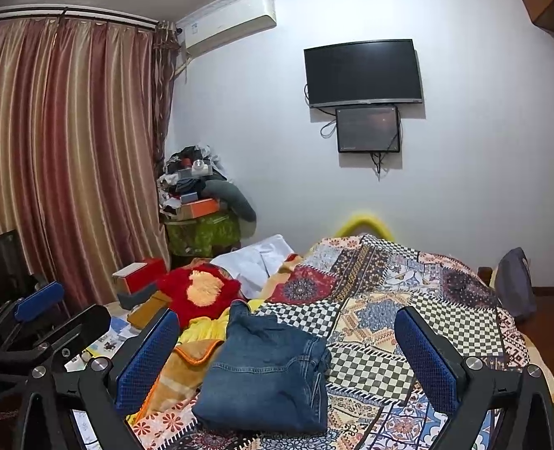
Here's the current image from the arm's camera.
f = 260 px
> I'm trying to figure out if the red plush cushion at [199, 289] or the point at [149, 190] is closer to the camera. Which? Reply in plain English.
Comparing how far the red plush cushion at [199, 289] and the point at [149, 190] are from the camera, the nearer is the red plush cushion at [199, 289].
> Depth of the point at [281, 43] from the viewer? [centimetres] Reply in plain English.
From the viewpoint of this photo, the point at [281, 43] is 157.0 centimetres away.
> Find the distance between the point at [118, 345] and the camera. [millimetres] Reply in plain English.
The point at [118, 345] sits 722 millimetres from the camera.
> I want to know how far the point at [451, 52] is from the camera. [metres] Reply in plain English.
The point at [451, 52] is at a depth of 1.064 metres.
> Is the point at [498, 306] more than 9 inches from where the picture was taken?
yep
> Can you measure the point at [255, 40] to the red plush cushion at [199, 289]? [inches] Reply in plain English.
Taking depth into account, the point at [255, 40] and the red plush cushion at [199, 289] are 74.2 inches apart.
